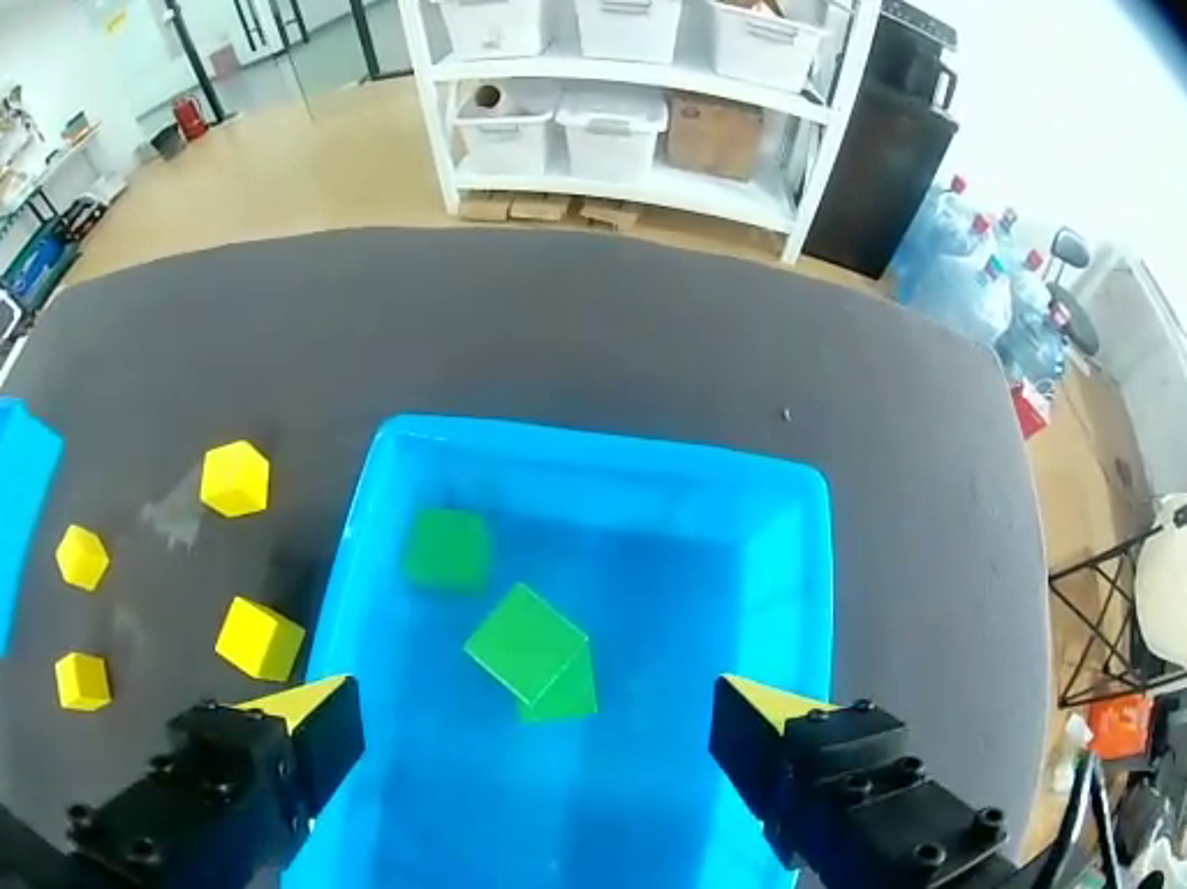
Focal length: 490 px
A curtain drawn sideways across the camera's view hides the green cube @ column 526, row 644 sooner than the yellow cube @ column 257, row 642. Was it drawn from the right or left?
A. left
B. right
B
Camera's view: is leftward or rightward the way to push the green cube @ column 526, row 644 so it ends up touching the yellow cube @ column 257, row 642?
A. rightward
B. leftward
B
